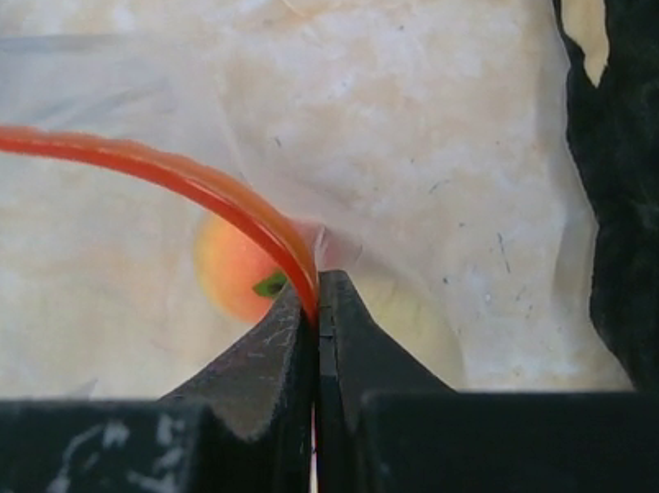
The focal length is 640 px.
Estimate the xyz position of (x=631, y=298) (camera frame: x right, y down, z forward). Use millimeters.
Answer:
(149, 26, 315)

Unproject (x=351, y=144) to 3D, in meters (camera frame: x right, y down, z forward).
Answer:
(0.014, -0.063, 0.396)

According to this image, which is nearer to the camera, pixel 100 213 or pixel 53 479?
pixel 53 479

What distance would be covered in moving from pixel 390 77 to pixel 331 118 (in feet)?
0.153

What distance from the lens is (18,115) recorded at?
0.403m

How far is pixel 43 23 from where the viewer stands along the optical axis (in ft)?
1.361

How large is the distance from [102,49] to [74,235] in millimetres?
122

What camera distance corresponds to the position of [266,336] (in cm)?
10.3

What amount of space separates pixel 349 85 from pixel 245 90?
0.067 metres

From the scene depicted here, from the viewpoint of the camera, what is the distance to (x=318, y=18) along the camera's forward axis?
0.410 meters

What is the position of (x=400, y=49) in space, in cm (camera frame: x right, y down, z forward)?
(4.6, -12.7, 40.5)

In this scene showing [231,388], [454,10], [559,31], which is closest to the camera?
[231,388]

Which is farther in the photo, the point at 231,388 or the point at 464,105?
the point at 464,105

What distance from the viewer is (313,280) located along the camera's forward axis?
132 millimetres

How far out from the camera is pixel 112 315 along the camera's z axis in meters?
0.382

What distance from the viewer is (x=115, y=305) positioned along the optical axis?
38.3 centimetres

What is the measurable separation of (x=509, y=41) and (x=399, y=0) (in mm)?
76

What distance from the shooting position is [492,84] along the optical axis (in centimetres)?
40.0

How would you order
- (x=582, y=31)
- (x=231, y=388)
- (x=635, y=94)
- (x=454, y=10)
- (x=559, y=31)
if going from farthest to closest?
(x=454, y=10) > (x=559, y=31) > (x=582, y=31) > (x=635, y=94) > (x=231, y=388)

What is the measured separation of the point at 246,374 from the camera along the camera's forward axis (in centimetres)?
8.9

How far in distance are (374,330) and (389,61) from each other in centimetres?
32.8

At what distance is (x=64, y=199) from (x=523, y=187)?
0.922ft

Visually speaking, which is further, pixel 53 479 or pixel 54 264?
pixel 54 264
